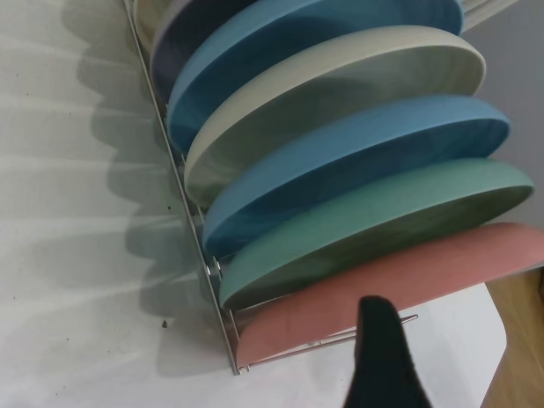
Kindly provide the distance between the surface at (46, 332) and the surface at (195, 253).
Around 3.8 in.

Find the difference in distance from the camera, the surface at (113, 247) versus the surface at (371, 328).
Looks like 7.0 in.

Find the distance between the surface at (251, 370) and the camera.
Roughly 12.8 in from the viewpoint.

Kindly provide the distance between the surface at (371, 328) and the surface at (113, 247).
Roughly 8.1 in.

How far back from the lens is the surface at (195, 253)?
Approximately 12.7 in.

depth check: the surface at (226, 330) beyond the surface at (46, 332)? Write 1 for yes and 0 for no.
1

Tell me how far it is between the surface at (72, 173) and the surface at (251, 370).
About 6.1 in, straight-line.

